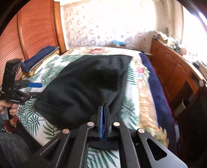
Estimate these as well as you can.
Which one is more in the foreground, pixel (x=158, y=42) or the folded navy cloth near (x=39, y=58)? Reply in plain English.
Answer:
The folded navy cloth near (x=39, y=58) is nearer.
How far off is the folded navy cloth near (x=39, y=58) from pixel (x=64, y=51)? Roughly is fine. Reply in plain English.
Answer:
Around 1919 millimetres, point to point.
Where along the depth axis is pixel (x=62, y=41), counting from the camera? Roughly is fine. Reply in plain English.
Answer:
Somewhere near 1711 millimetres.
